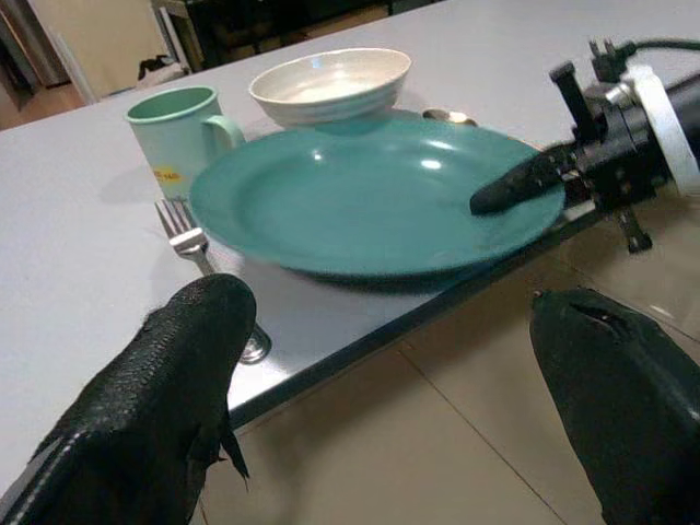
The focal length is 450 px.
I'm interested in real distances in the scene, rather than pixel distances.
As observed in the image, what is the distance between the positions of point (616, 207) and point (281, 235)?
0.683 ft

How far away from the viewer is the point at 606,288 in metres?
1.035

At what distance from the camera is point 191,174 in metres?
0.364

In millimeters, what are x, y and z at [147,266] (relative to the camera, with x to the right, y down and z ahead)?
(-157, 3, 333)

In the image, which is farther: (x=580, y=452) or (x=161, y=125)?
(x=161, y=125)

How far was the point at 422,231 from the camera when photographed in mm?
301

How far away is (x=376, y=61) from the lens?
45.4cm

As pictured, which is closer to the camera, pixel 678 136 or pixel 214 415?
pixel 214 415

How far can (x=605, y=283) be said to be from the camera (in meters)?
1.045

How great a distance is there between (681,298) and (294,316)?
3.516ft

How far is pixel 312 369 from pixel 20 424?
0.166m

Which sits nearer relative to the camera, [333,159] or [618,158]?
[618,158]

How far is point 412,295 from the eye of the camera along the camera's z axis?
10.52 inches

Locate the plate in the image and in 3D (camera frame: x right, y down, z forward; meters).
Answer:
[377, 196], at (0.018, -0.051, 0.343)

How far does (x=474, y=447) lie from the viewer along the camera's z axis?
2.772 feet

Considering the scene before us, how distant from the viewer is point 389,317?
258mm

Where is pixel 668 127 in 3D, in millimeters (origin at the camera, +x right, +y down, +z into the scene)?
(154, -66, 215)

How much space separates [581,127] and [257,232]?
0.684 feet
